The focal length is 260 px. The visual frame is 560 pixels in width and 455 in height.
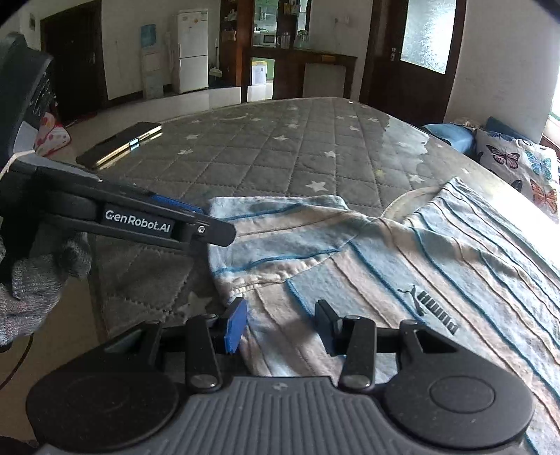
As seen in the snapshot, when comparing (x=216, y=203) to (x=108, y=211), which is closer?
(x=108, y=211)

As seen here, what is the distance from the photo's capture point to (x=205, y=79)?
3452mm

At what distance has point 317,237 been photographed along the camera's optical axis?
21.8 centimetres

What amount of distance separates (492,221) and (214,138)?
44.3cm

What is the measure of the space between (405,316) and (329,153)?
0.268 m

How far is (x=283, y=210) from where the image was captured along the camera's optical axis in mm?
240

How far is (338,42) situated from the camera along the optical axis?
76.28 inches

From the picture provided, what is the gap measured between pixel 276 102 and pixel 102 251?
0.529 metres

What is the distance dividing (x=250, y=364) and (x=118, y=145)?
16.24 inches

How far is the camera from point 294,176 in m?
0.304

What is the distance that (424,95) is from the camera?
5.490ft

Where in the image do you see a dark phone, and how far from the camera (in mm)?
(119,144), 360 mm

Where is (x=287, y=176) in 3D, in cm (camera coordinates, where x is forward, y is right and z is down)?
(30.4, 1.0, -7.8)

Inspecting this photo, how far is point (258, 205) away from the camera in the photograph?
24.4cm

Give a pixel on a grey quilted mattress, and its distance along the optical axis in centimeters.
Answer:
(273, 154), 34.7 centimeters

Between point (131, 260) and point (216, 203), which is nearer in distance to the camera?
point (131, 260)

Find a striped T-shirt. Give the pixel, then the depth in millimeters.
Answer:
[403, 259], 208 millimeters

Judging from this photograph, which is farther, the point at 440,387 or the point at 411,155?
the point at 411,155

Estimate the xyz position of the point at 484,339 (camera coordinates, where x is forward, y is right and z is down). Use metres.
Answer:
(0.152, 0.167, 0.079)

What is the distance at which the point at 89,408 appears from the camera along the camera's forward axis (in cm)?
3.7
